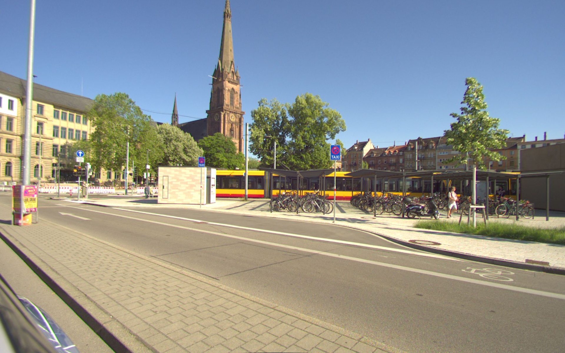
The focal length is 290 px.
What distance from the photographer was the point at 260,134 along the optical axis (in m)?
60.8

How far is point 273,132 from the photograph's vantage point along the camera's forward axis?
6262cm

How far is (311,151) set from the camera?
62845mm

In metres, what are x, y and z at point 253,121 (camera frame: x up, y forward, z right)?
(12.39, 69.56, -5.74)

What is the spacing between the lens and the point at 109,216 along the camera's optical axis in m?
14.2

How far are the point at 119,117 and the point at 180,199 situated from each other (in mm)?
53216

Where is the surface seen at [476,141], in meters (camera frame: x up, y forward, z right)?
(1.19, 10.69, 7.21)

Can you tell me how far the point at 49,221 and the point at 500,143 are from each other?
17.3 m

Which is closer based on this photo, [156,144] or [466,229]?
[466,229]

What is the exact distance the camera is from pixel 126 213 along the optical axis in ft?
53.6

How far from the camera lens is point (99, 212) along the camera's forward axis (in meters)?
16.8

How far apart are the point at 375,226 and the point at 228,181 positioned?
26.7 m

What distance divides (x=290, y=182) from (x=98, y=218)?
21767mm

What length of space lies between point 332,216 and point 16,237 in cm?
1270

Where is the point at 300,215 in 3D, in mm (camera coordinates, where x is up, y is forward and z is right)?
(-2168, 16407, 1230)

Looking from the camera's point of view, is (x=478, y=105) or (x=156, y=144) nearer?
(x=478, y=105)

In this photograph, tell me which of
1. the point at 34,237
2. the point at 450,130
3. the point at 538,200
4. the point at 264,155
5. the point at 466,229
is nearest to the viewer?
the point at 34,237

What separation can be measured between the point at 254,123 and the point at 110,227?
60947mm

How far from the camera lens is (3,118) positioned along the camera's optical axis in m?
59.7

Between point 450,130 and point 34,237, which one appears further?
point 450,130

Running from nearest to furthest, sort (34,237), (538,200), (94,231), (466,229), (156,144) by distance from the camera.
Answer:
(34,237) < (94,231) < (466,229) < (538,200) < (156,144)

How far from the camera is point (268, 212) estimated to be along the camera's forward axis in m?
17.2

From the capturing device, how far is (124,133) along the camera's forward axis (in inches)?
2432
